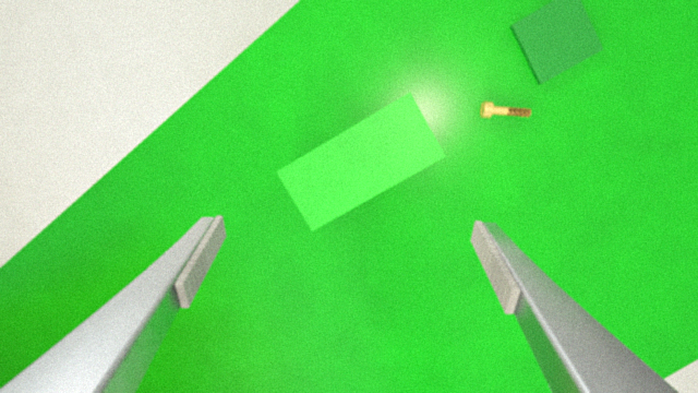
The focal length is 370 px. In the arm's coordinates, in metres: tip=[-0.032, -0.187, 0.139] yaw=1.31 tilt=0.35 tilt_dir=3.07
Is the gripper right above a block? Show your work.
Block: at (361, 162)
Spot straight below the gripper: (365, 169)
Error right in the picture: about -0.004 m
Error up in the picture: about 0.006 m
Picture right, in the arm's axes = (cos(yaw), sin(yaw)) = (cos(1.31), sin(1.31)) = (0.258, 0.966)
Picture up, in the arm's axes = (-sin(yaw), cos(yaw)) = (-0.966, 0.258)
Move = error right * picture right + error up * picture up = -0.004 * (0.258, 0.966) + 0.006 * (-0.966, 0.258) = (-0.007, -0.002) m
Target = tip + move = (-0.032, -0.187) + (-0.007, -0.002) = (-0.039, -0.189) m
Length of the move = sqrt((-0.007)^2 + (-0.002)^2) = 0.007 m
Lined up (within 0.02 m)? 0.007 < 0.02, so yes
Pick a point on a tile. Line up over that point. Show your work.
Tile: at (555, 38)
Spot straight below the gripper: (365, 169)
Error right in the picture: about 0.164 m
Error up in the picture: about 0.117 m
Picture right, in the arm's axes = (cos(yaw), sin(yaw)) = (cos(1.31), sin(1.31)) = (0.258, 0.966)
Picture up, in the arm's axes = (-sin(yaw), cos(yaw)) = (-0.966, 0.258)
Move = error right * picture right + error up * picture up = 0.164 * (0.258, 0.966) + 0.117 * (-0.966, 0.258) = (-0.071, 0.189) m
Target = tip + move = (-0.032, -0.187) + (-0.071, 0.189) = (-0.103, 0.002) m
Length of the move = sqrt((-0.071)^2 + 0.189^2) = 0.202 m
Already lined up (within 0.02 m)? 0.202 >= 0.02, so no
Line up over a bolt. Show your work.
Bolt: at (492, 109)
Spot straight below the gripper: (365, 169)
Error right in the picture: about 0.112 m
Error up in the picture: about 0.055 m
Picture right, in the arm's axes = (cos(yaw), sin(yaw)) = (cos(1.31), sin(1.31)) = (0.258, 0.966)
Picture up, in the arm's axes = (-sin(yaw), cos(yaw)) = (-0.966, 0.258)
Move = error right * picture right + error up * picture up = 0.112 * (0.258, 0.966) + 0.055 * (-0.966, 0.258) = (-0.024, 0.122) m
Target = tip + move = (-0.032, -0.187) + (-0.024, 0.122) = (-0.056, -0.065) m
Length of the move = sqrt((-0.024)^2 + 0.122^2) = 0.124 m
Already lined up (within 0.02 m)? 0.124 >= 0.02, so no
